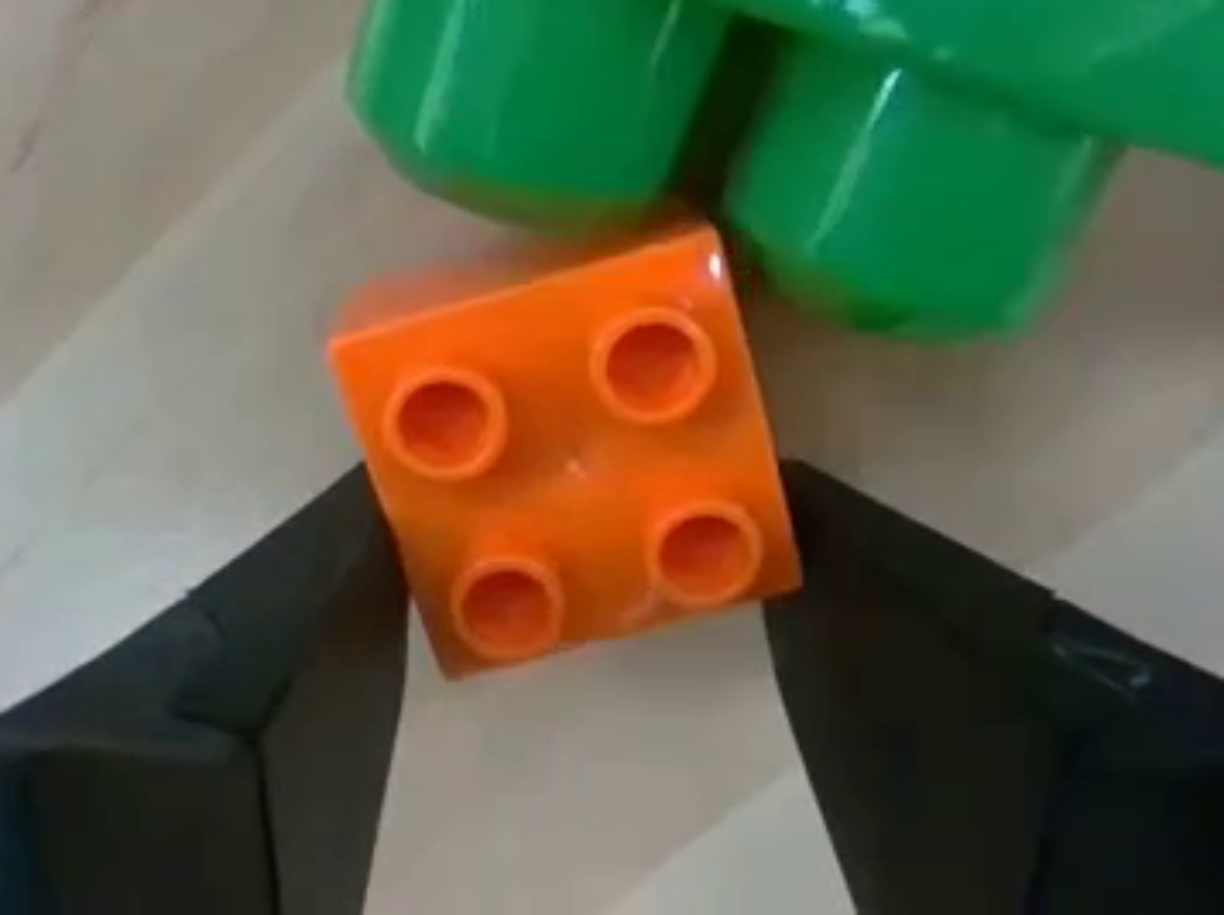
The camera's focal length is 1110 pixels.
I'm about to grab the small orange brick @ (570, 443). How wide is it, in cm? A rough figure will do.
3 cm.

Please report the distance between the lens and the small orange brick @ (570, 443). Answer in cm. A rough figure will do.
9 cm.

